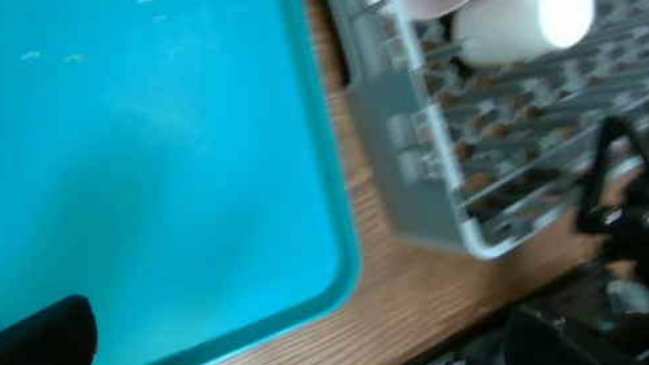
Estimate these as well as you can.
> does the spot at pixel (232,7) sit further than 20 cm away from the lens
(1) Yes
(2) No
(1) Yes
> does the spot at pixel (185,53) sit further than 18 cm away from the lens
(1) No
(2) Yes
(2) Yes
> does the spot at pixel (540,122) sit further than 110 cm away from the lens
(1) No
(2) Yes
(1) No
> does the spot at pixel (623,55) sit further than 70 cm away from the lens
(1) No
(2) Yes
(1) No
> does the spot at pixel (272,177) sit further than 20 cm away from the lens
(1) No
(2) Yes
(2) Yes
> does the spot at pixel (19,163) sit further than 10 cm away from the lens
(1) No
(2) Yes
(2) Yes
